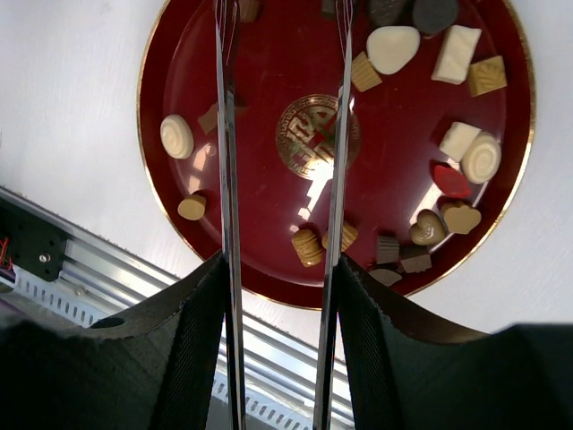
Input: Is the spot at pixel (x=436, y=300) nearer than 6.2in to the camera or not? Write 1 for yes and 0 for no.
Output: 0
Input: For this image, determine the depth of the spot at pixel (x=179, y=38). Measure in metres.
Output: About 0.282m
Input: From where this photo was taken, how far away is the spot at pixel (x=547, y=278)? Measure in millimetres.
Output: About 290mm
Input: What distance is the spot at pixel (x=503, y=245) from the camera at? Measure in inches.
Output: About 11.4in
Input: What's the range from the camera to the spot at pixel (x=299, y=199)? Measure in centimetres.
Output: About 30.9cm
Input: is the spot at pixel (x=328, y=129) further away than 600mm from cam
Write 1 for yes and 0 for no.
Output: 0
